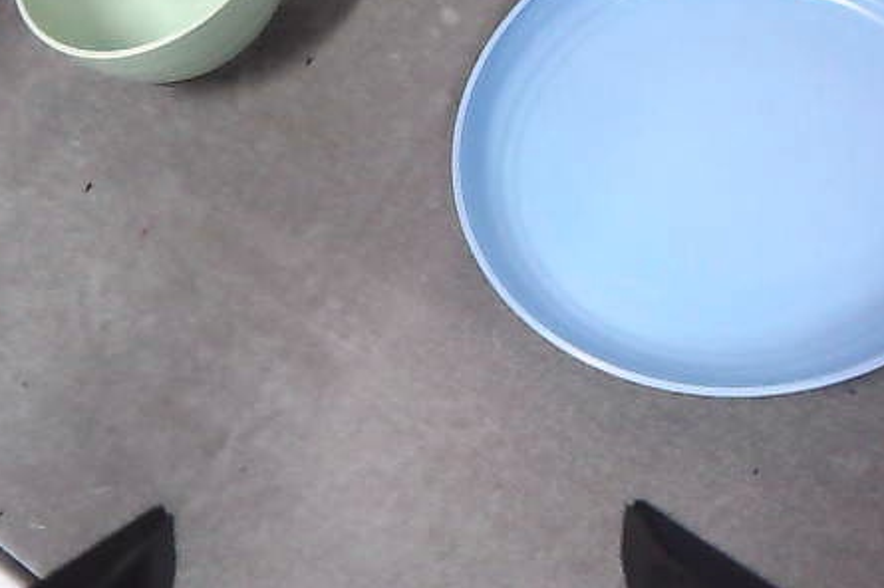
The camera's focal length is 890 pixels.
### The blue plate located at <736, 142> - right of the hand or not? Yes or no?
yes

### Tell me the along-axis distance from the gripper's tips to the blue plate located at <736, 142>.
243mm

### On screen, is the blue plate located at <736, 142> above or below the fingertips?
above

